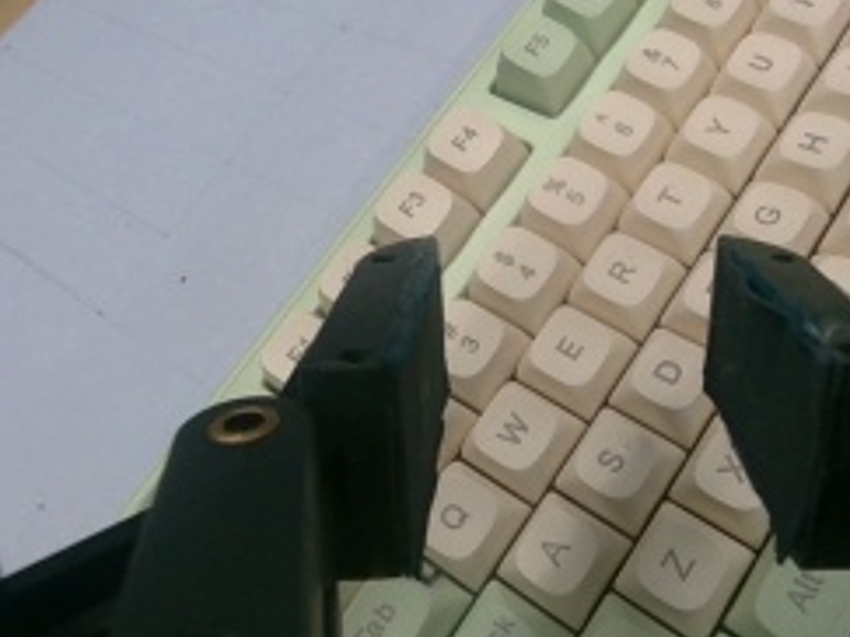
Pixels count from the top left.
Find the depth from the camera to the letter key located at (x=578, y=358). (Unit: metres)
Approximately 0.144 m
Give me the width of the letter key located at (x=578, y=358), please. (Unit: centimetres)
Approximately 1.7 cm
